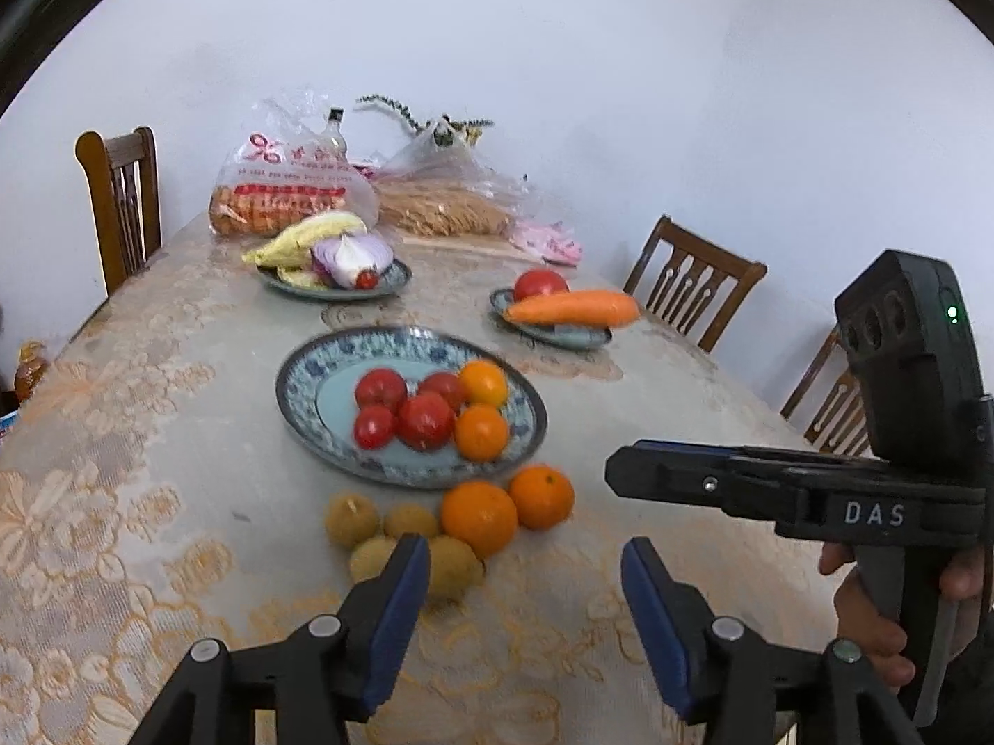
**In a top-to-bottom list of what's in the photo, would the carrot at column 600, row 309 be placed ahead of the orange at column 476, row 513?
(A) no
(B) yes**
B

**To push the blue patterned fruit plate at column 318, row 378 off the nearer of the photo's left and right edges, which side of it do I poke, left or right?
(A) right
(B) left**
A

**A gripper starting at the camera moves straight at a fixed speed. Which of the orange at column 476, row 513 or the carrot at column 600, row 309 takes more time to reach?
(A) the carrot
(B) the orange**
A

